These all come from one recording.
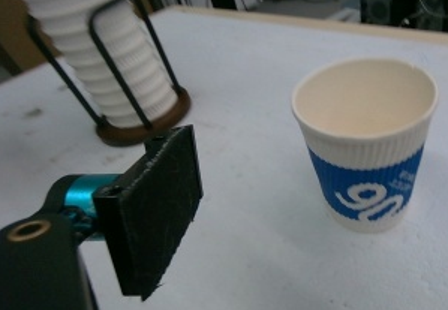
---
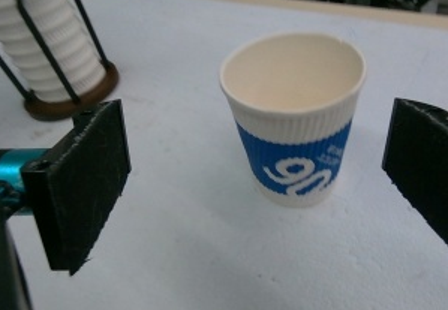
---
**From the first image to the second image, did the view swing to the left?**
No

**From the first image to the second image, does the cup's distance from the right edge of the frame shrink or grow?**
Grow

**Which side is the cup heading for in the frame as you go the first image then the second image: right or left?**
Left

